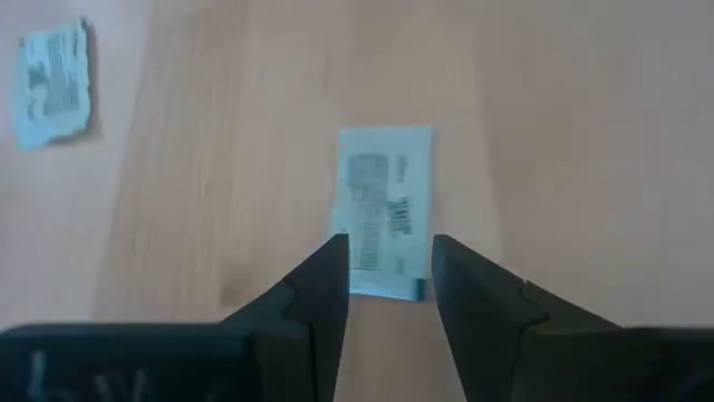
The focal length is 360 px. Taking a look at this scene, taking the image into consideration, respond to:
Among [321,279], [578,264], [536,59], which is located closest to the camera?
[321,279]

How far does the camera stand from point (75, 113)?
152 mm

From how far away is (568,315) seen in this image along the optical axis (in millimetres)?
63

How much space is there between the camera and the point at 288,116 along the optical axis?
141 millimetres

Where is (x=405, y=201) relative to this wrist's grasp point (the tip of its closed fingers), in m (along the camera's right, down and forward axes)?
(0.005, -0.019, 0.017)

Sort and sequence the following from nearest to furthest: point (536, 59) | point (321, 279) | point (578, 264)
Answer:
1. point (321, 279)
2. point (578, 264)
3. point (536, 59)

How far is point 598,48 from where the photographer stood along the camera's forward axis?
13.7 centimetres

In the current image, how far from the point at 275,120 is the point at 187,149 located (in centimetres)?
3.6

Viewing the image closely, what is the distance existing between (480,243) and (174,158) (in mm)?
118

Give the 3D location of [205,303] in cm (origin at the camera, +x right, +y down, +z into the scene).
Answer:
(-5.2, 3.4, 12.3)

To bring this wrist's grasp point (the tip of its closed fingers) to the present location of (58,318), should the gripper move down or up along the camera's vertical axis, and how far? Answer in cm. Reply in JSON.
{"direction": "down", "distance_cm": 2.3}

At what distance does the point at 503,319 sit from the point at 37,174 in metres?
0.178

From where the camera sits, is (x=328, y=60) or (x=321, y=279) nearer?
(x=321, y=279)

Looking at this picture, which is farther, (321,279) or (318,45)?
(318,45)

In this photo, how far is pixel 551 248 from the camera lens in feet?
0.384

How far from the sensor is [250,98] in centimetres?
14.5

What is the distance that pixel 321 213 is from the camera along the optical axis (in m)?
0.128

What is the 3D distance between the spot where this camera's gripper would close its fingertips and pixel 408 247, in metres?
0.014

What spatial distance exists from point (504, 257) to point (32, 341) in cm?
11.4

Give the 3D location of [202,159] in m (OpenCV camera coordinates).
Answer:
(-0.060, -0.016, 0.140)

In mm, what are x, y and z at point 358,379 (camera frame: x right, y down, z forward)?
(0, 54, 111)

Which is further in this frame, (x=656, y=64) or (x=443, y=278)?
(x=656, y=64)

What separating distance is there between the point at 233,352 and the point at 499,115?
0.125m

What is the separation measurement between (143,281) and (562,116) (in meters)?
0.161

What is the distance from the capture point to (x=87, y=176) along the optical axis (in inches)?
5.61

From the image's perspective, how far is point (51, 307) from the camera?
0.128 metres

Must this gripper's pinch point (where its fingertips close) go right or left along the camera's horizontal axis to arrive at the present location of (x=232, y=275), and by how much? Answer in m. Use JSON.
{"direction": "left", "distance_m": 0.054}
